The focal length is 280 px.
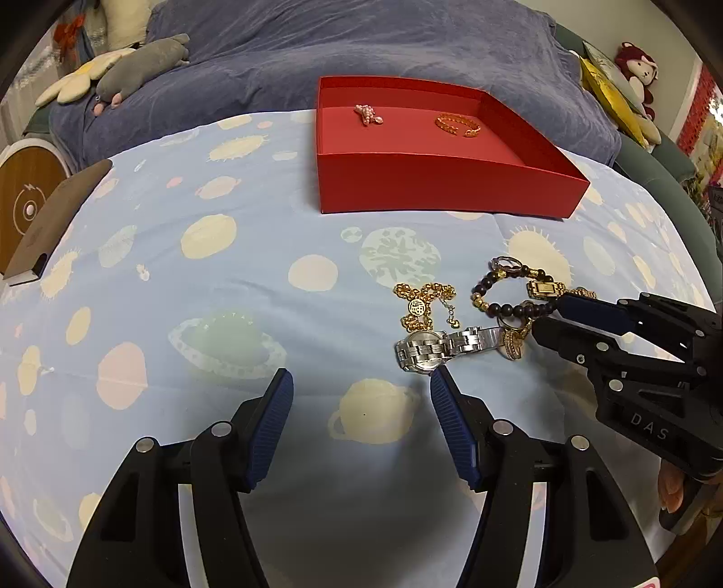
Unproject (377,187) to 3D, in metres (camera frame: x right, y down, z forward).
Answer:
(0.009, -0.079, 0.177)

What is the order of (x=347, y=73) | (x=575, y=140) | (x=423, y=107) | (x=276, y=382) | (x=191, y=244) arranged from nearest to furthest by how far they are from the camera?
1. (x=276, y=382)
2. (x=191, y=244)
3. (x=423, y=107)
4. (x=347, y=73)
5. (x=575, y=140)

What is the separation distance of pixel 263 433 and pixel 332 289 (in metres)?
0.10

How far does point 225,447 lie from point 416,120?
375mm

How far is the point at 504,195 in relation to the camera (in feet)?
0.62

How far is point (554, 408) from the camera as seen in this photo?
0.418ft

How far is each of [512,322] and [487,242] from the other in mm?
67

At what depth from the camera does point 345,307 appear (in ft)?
0.51

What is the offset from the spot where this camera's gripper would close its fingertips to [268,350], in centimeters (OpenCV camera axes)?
(-4.9, -1.1, 0.7)

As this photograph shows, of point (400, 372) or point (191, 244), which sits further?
point (191, 244)

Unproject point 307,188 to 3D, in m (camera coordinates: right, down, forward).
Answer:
(-0.044, -0.093, 0.208)

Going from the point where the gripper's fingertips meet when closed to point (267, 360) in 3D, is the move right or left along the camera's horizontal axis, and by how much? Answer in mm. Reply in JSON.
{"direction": "left", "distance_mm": 48}

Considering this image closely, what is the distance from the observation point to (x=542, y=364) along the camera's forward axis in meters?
0.14

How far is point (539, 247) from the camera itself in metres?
0.19

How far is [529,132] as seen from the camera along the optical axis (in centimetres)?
23.6

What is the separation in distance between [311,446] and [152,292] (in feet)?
0.47

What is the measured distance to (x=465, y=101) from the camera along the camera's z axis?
1.012ft

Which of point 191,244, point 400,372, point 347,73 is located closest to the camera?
point 400,372

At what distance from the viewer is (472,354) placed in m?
0.14

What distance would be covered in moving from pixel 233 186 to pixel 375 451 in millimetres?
226

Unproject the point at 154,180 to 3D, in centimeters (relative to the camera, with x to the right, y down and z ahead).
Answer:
(-22.5, -13.4, 21.7)

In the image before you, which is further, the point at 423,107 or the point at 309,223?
the point at 423,107

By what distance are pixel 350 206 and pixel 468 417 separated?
0.16 meters

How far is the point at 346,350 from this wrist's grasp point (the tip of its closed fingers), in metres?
0.02

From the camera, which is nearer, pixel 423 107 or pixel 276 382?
pixel 276 382

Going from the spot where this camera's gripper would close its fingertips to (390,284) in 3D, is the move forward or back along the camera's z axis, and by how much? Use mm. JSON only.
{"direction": "forward", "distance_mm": 33}

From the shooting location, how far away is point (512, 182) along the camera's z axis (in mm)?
178
